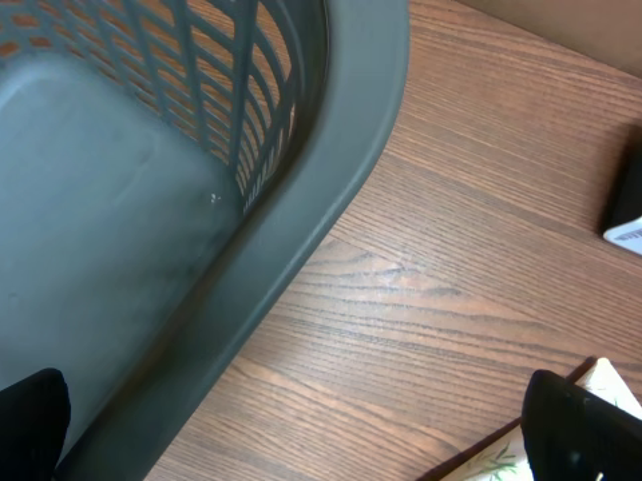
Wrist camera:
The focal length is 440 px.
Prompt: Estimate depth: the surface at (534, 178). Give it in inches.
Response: About 16.3 in.

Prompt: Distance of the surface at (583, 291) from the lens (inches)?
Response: Roughly 16.1 in from the viewpoint.

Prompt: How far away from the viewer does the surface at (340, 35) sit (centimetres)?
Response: It's 9.3 cm away.

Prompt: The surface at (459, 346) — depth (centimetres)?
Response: Estimated at 38.8 cm.

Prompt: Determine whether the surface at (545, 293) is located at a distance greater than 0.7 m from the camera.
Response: no

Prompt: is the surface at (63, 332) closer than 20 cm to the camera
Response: no

